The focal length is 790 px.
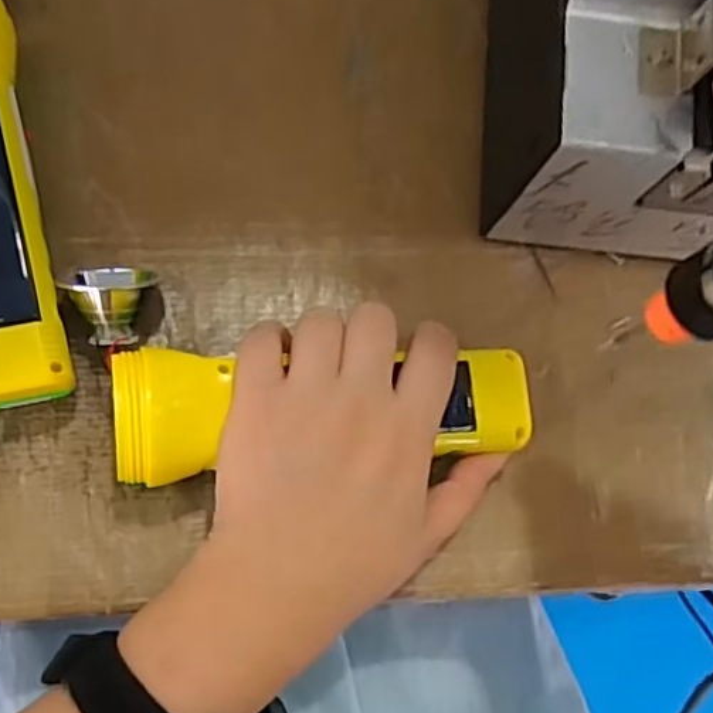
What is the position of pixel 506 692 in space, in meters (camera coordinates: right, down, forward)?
(0.077, 0.173, 0.402)

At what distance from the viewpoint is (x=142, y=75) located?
0.368 meters

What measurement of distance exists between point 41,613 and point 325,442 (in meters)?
0.136

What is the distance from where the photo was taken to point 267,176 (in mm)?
367

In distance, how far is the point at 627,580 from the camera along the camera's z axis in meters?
0.345

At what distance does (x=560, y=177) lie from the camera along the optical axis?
1.072 ft

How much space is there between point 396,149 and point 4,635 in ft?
1.042

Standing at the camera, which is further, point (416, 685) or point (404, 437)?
point (416, 685)

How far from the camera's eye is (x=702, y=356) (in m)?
0.383

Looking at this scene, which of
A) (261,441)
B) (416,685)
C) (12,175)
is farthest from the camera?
(416,685)

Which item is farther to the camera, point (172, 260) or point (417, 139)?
point (417, 139)

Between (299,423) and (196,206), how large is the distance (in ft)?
0.428

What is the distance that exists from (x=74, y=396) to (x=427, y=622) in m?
0.210

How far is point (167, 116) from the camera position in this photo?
365 mm

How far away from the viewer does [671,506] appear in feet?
1.176

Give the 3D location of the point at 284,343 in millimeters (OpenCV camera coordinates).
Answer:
(-27, -4, 291)

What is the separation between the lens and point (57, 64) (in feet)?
1.185

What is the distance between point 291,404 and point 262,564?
0.057 meters

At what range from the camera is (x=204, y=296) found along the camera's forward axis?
343 millimetres

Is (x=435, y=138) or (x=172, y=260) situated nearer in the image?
(x=172, y=260)

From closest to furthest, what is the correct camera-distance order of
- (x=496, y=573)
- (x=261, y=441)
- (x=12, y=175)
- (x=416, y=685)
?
(x=261, y=441) < (x=12, y=175) < (x=496, y=573) < (x=416, y=685)

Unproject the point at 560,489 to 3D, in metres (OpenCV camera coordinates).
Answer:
(0.087, 0.058, 0.351)

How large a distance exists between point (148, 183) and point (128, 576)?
17.2 centimetres
